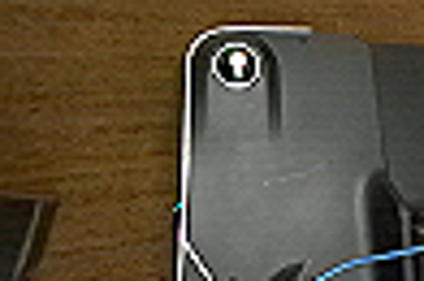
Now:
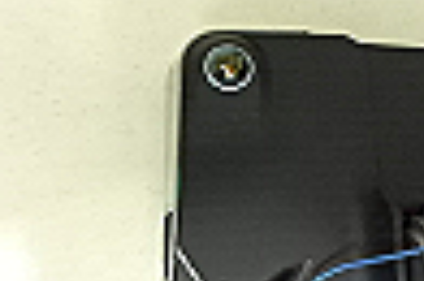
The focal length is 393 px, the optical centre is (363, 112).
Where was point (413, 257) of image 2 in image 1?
[421, 253]
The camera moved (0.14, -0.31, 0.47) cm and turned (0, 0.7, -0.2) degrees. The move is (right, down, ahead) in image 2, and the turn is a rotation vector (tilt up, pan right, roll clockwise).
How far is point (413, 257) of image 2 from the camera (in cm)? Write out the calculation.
Same point in image 1: (421, 253)
Lens distortion: small
Without the rotation = (421, 253) rotated by (0, -0.7, 0.2) degrees = (416, 253)
Disparity in y = 253 − 257 = -4 px, too small to triangulate
Depth ≈ 40.0 cm
